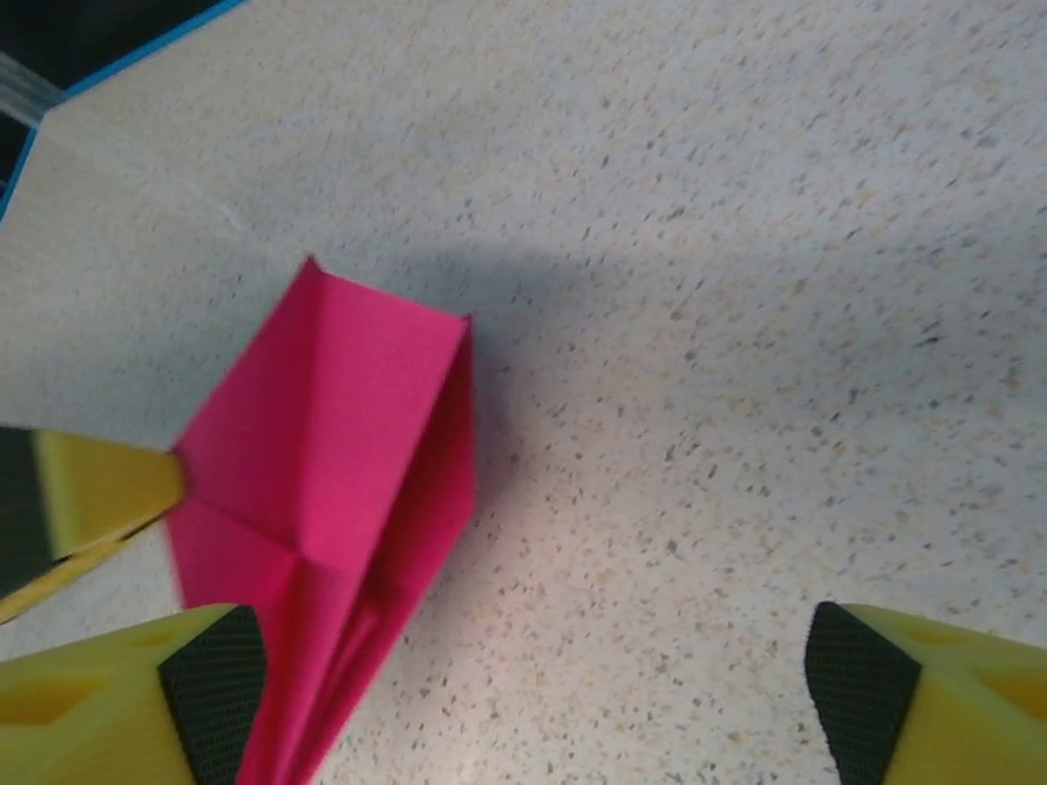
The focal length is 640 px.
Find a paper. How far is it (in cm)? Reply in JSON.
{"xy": [324, 511], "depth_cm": 20.6}
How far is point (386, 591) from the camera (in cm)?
21.4
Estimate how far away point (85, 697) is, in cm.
6.8
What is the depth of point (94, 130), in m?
0.598
